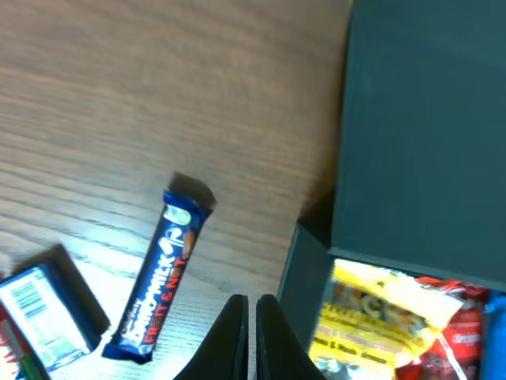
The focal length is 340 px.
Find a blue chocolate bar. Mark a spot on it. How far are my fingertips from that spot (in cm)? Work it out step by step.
Where the fingertips would meet: at (246, 311), depth: about 9.5 cm
Blue chocolate bar: at (129, 346), depth: about 26.3 cm
Forward = object depth - fingertip depth = 26.3 - 9.5 = 16.8 cm
Right of the fingertips: about -9.3 cm
Down from the fingertips: about 8.7 cm
Distance = sqrt(forward^2 + right^2 + down^2) = sqrt(16.8^2 + (-9.3)^2 + 8.7^2) = 21.1 cm
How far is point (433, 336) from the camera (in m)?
0.252
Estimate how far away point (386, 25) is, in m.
0.257
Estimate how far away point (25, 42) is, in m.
0.240
